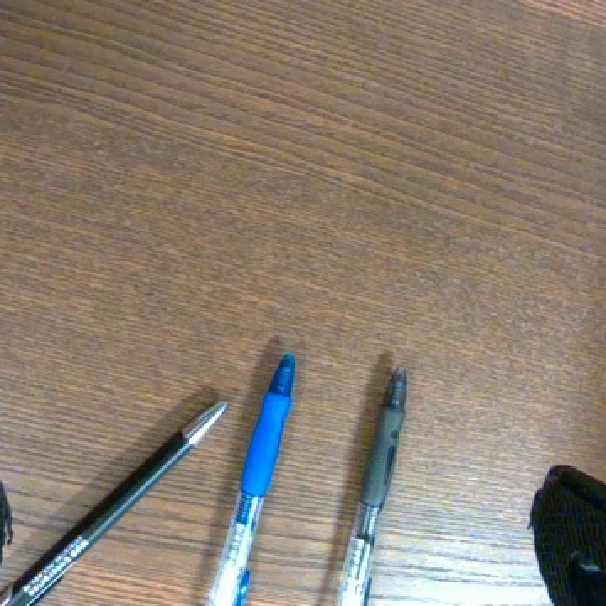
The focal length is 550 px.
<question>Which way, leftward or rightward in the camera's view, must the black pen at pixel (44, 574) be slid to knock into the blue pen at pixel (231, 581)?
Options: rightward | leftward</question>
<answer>rightward</answer>
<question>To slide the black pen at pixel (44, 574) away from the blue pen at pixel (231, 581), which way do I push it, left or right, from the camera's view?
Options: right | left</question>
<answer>left</answer>
